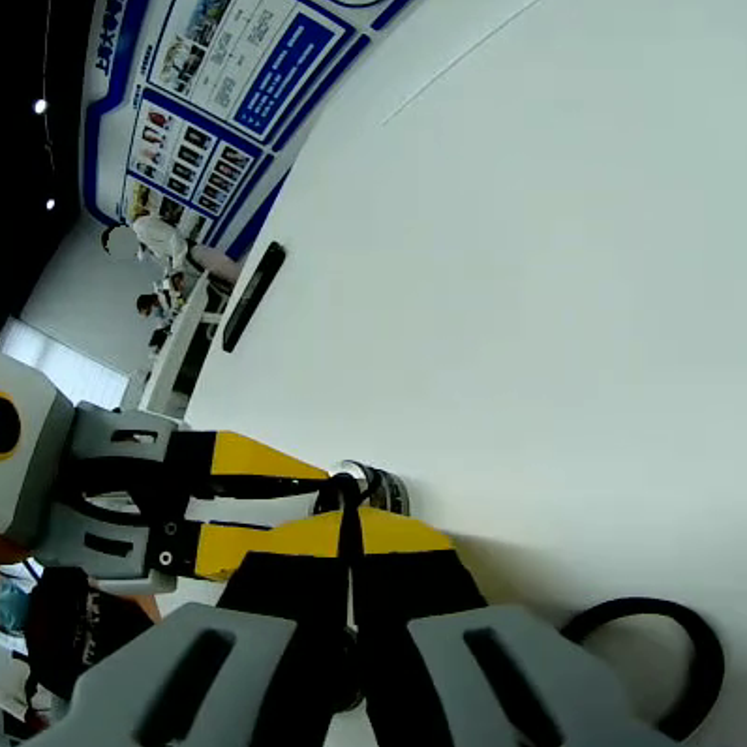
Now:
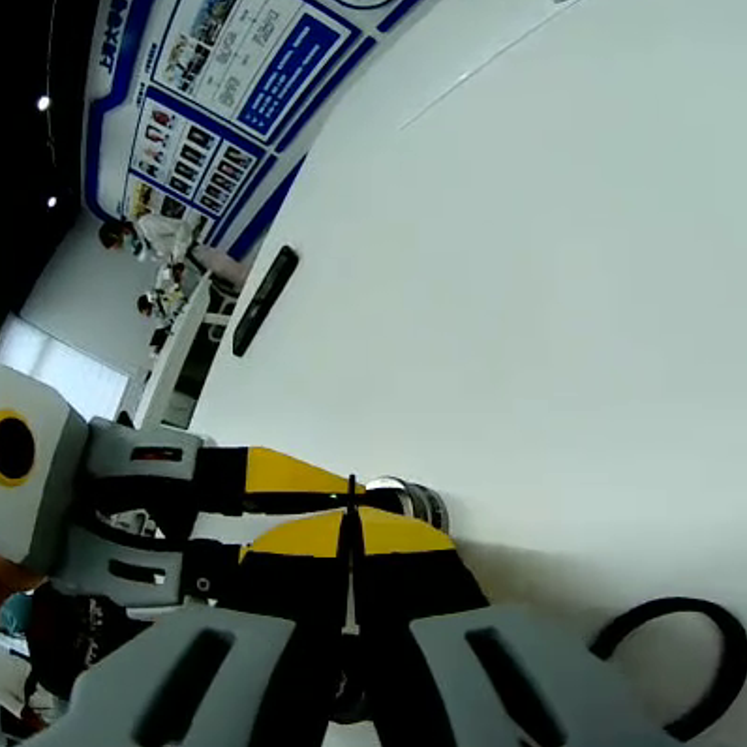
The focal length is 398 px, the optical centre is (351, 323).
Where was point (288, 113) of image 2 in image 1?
[284, 112]
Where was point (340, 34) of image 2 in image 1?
[334, 33]
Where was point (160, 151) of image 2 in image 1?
[157, 152]
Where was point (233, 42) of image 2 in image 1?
[228, 42]
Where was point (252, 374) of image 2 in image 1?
[240, 368]
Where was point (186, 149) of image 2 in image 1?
[183, 149]
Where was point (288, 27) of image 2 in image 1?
[282, 26]
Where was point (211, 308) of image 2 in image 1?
[209, 308]
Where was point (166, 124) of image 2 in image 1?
[162, 125]
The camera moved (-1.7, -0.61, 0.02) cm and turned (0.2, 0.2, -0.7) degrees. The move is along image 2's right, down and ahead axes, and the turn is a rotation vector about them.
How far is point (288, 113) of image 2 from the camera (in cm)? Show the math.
In image 1: (284, 112)
Lens distortion: too large to triangulate
Estimated depth: about 233.5 cm
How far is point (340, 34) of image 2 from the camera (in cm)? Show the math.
In image 1: (334, 33)
Lens distortion: too large to triangulate
Estimated depth: about 177.3 cm
